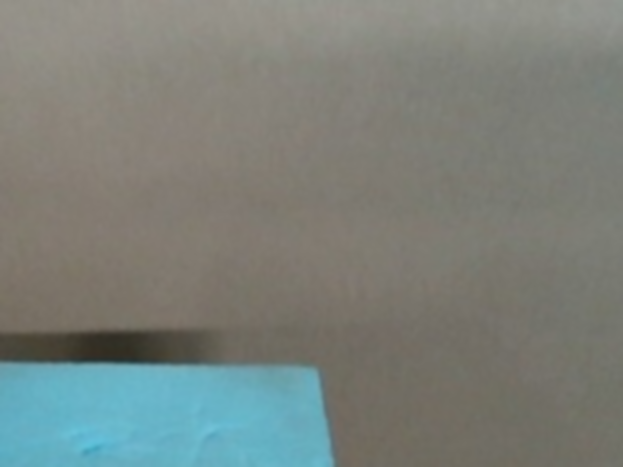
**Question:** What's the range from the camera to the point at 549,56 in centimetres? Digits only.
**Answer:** 18.5

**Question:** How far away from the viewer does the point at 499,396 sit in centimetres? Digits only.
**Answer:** 20.5

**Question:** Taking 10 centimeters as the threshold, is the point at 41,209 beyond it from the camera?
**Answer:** Yes.

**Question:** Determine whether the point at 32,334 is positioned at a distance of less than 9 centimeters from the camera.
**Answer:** No.

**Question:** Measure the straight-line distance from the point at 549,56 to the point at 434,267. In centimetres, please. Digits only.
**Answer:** 4.5

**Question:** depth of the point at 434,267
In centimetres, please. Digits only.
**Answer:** 19.2

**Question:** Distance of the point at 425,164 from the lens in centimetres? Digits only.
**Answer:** 18.5

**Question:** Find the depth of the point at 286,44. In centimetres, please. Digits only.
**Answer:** 17.2

